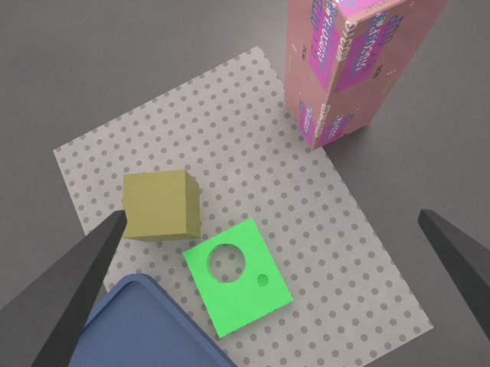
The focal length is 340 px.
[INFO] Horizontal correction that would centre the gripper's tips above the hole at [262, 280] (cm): 3.1 cm
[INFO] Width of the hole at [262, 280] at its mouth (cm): 1.0 cm
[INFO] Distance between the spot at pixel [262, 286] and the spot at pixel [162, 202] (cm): 11.2 cm
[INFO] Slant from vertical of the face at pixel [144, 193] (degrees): 90°
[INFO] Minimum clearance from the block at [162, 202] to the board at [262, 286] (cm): 0.6 cm
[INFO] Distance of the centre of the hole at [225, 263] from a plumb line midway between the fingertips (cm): 4.5 cm
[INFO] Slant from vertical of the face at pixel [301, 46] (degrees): 0°
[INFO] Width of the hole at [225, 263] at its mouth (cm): 3.5 cm
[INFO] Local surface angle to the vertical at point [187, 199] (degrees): 2°
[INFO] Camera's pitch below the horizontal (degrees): 75°
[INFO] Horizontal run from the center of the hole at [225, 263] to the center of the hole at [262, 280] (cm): 3.5 cm
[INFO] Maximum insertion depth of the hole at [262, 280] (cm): 0.5 cm
